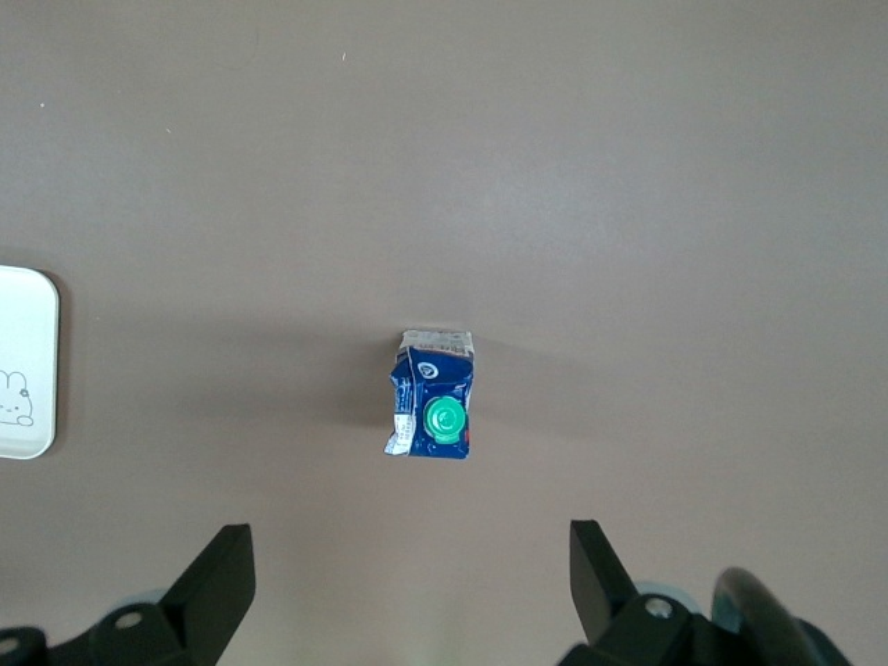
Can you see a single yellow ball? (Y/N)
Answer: N
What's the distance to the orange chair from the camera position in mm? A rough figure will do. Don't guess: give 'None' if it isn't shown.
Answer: None
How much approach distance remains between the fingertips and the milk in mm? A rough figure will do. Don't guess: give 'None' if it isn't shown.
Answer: Approximately 246 mm
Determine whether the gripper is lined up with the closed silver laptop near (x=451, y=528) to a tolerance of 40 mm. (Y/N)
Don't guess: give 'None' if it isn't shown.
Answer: None
